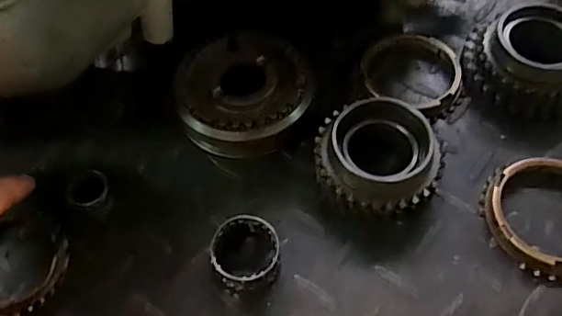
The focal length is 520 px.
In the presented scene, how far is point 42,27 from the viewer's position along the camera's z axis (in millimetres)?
209

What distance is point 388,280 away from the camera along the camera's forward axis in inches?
10.04

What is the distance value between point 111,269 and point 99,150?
7.3 cm

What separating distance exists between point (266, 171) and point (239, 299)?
2.86 inches

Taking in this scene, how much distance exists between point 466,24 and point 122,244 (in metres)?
0.252

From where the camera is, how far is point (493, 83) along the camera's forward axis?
295 millimetres

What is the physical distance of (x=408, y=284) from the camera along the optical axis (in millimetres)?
254

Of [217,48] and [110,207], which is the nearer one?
[110,207]

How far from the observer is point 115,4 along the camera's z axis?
256 mm

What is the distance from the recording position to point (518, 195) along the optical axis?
275mm

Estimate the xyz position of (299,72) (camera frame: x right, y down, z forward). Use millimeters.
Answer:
(11, -49, 298)

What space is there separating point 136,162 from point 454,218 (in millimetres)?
176

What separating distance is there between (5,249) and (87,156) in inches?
2.51

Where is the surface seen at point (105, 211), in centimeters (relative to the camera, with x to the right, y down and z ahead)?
(-9.3, 2.8, 27.5)

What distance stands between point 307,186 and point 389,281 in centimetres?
6.6

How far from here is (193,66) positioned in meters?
0.304

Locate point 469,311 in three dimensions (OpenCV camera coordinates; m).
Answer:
(0.089, 0.073, 0.246)

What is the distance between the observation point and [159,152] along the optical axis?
299 mm

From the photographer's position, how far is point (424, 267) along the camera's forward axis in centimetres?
25.9

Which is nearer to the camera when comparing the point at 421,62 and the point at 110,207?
the point at 110,207
